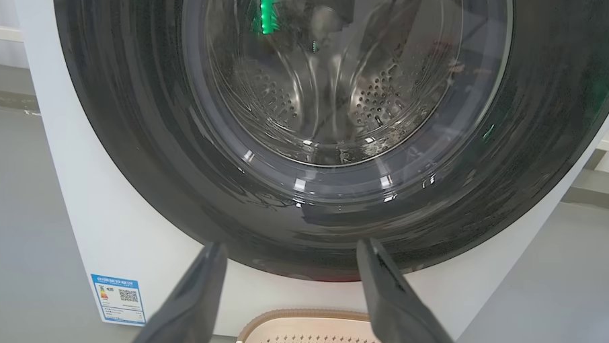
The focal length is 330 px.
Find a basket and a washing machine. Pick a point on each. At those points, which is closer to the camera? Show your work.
Basket: pixel (292, 339), depth ≈ 46.5 cm
Washing machine: pixel (304, 103), depth ≈ 34.0 cm
Comparison: 34.0 < 46.5
Closer to the camera: washing machine
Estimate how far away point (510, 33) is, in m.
0.264
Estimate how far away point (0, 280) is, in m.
0.555
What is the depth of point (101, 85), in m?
0.270
